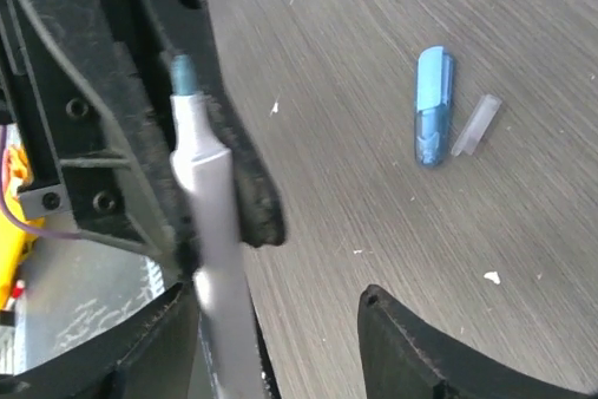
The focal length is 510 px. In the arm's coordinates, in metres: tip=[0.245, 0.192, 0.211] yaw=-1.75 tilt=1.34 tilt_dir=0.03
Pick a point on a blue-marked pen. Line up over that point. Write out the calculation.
Blue-marked pen: at (435, 65)
Where the gripper would land: (274, 292)
Error right in the picture ≈ -0.012 m (as if seen from straight overhead; perspective puts the point's pixel right of the landing spot)
Error up in the picture ≈ 0.206 m
Picture right, in the arm's axes = (cos(yaw), sin(yaw)) = (cos(-1.75), sin(-1.75)) = (-0.178, -0.984)
Picture up, in the arm's axes = (-sin(yaw), cos(yaw)) = (0.984, -0.178)
Move = error right × picture right + error up × picture up = -0.012 × (-0.178, -0.984) + 0.206 × (0.984, -0.178) = (0.205, -0.025) m
Goal = tip + move = (0.245, 0.192) + (0.205, -0.025) = (0.450, 0.167) m
Length of the move = √(0.205² + (-0.025)²) = 0.207 m
Lined up before moving (within 0.02 m)? 0.207 ≥ 0.02, so no
